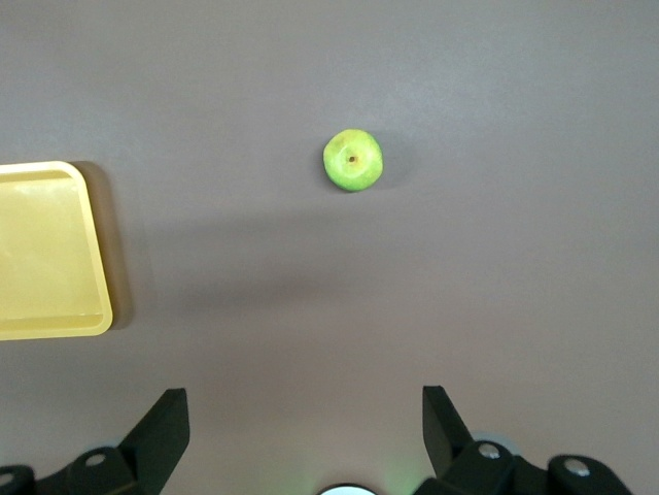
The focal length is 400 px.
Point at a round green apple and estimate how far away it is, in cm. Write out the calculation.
Location: (353, 154)
Endpoints: (340, 133), (366, 187)
Size in pixels = sqrt((366 - 340)**2 + (187 - 133)**2) = 60 px
Real size ~ 7.4 cm
Depth = focal length * real size / size in pixels = 400 * 7.4 / 60 = 49.3 cm
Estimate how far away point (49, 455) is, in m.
0.703
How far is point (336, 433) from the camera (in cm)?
66.3
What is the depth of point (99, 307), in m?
0.627
